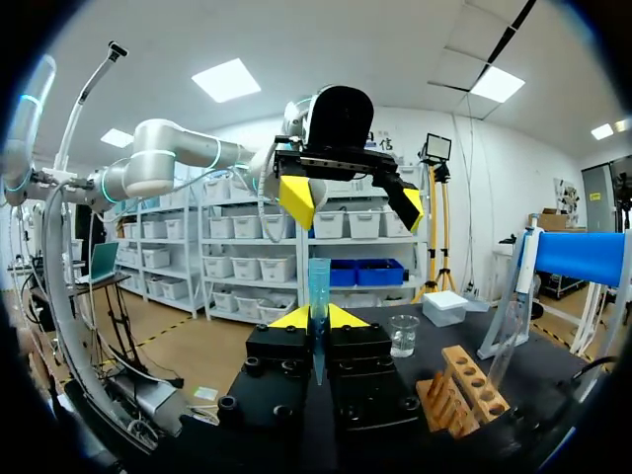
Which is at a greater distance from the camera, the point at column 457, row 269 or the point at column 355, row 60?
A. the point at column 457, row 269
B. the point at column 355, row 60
A
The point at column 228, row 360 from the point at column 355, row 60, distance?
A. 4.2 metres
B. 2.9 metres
B
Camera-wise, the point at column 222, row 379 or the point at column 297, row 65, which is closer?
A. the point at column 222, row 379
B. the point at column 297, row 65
A
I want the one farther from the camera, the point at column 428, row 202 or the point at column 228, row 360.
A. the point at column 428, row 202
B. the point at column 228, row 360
A
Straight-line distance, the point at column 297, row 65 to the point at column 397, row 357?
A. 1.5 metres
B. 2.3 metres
B
